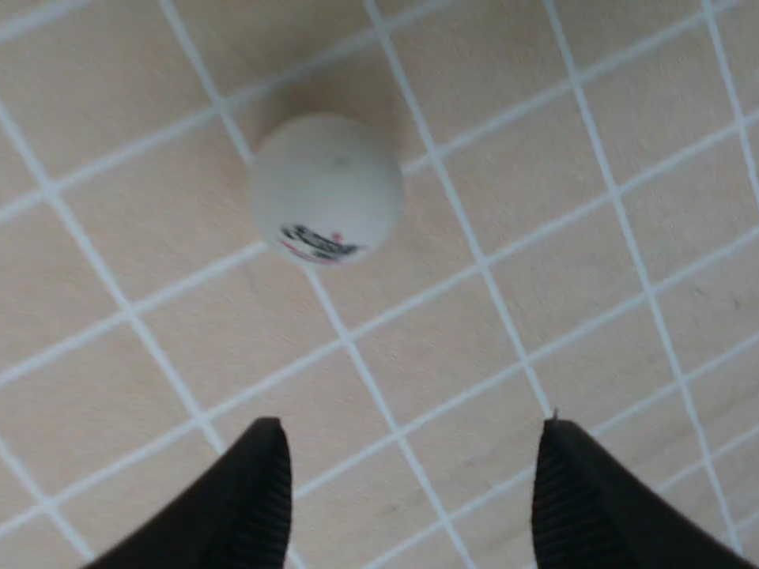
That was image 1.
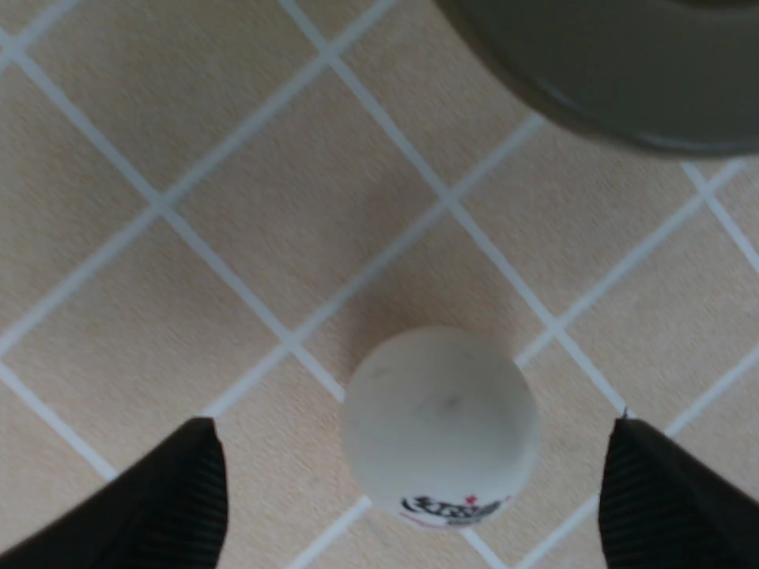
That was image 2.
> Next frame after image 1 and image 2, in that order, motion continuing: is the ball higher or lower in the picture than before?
lower
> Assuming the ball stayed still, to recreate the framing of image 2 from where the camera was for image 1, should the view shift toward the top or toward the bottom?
toward the top
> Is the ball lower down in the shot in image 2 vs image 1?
yes
